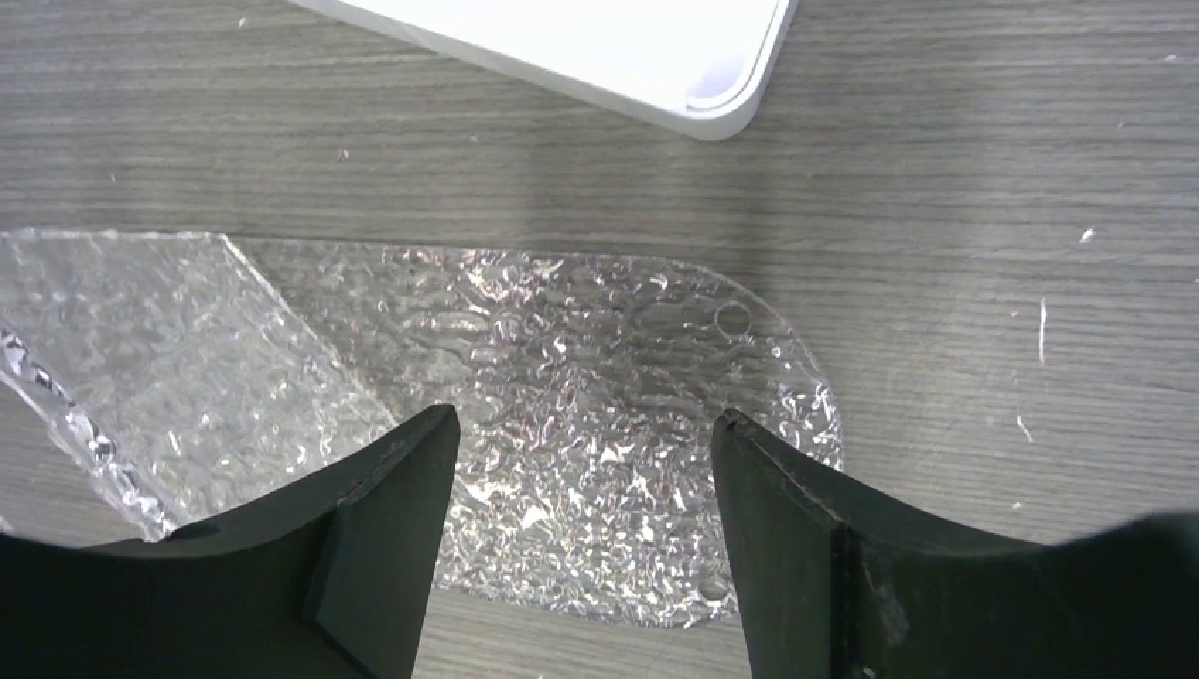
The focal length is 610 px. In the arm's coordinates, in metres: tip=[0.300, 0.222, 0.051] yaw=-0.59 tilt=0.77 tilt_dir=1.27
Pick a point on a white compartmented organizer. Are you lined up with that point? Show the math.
White compartmented organizer: pixel (663, 60)
Going straight down, the gripper lands at: (614, 389)
Gap right in the picture ≈ 0.015 m
Gap up in the picture ≈ 0.092 m
Picture right, in the arm's axes = (cos(yaw), sin(yaw)) = (cos(-0.59), sin(-0.59)) = (0.831, -0.556)
Picture up, in the arm's axes = (-sin(yaw), cos(yaw)) = (0.556, 0.831)
Move = gap right × picture right + gap up × picture up = 0.015 × (0.831, -0.556) + 0.092 × (0.556, 0.831) = (0.064, 0.068) m
Goal = tip + move = (0.300, 0.222) + (0.064, 0.068) = (0.364, 0.290) m
Distance to move = √(0.064² + 0.068²) = 0.093 m
Lined up (within 0.02 m)? 0.093 ≥ 0.02, so no
